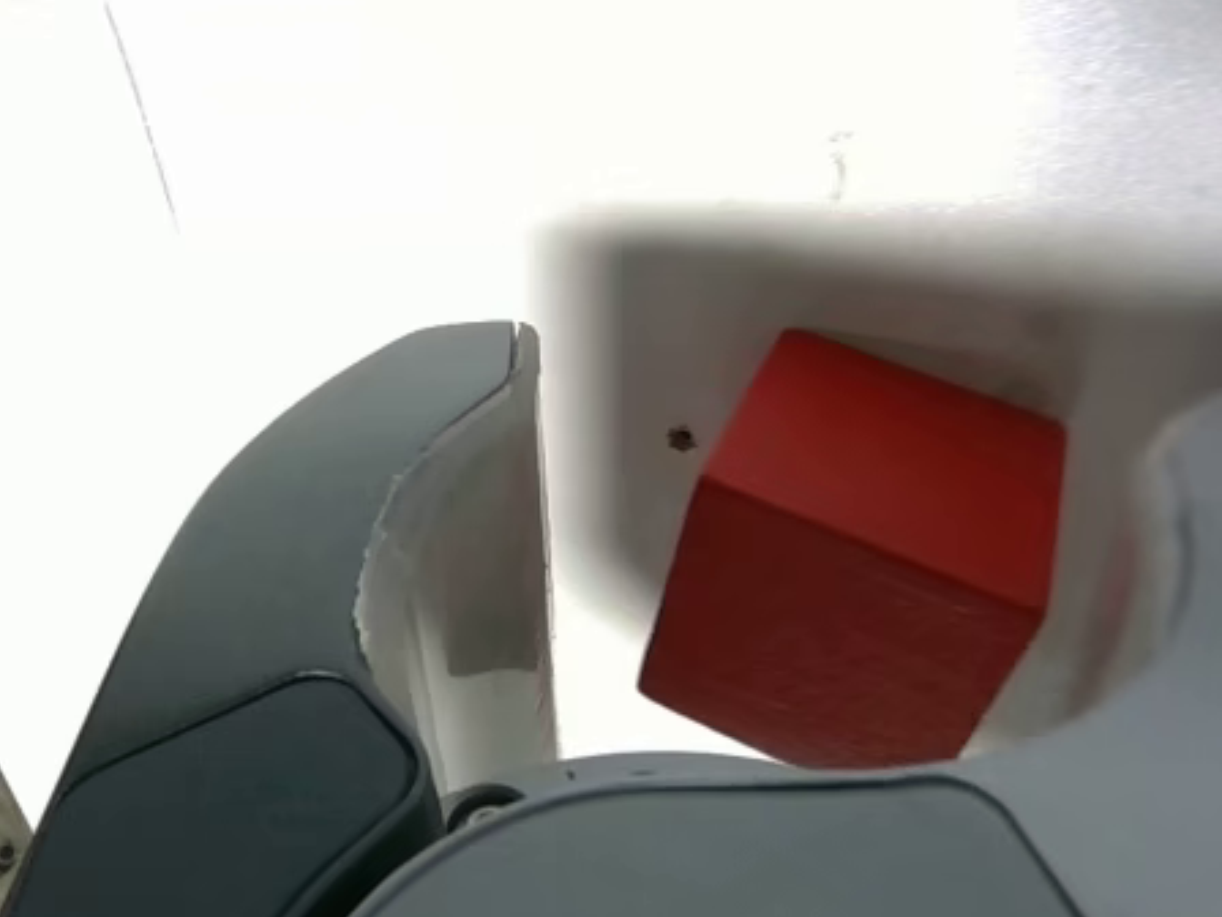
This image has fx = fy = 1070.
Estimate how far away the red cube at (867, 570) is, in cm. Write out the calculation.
Real span ≈ 4.0 cm
Edges: (689, 507), (1035, 631)
Apparent span = √((1035 - 689)² + (631 - 507)²) = 368 px
Depth = focal length × real span / apparent span = 1070 × 4.0 / 368 = 11.6 cm
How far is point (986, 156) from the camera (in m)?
0.13
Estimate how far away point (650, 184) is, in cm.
15.2
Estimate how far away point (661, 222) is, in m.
0.15
